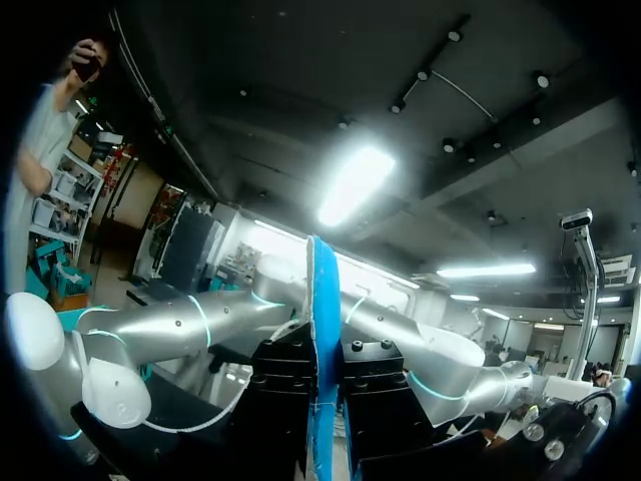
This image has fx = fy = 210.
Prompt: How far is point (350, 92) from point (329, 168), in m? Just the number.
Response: 1.73

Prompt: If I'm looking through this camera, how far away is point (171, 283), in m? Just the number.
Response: 1.41

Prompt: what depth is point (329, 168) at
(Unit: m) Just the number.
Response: 3.56

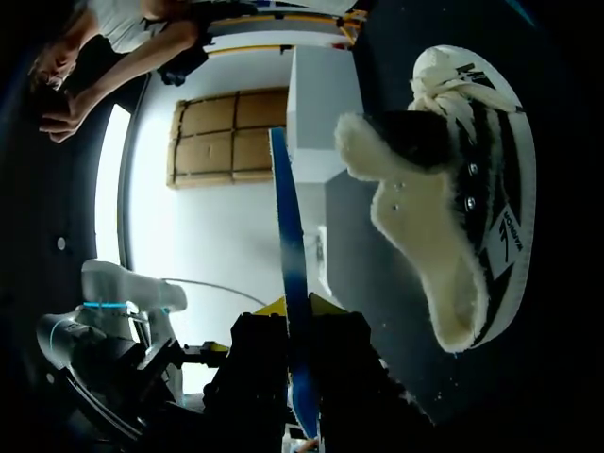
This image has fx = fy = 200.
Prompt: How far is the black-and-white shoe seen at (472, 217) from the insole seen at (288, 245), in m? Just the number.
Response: 0.09

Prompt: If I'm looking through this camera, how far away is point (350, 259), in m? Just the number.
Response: 0.48

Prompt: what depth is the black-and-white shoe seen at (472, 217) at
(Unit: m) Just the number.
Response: 0.07

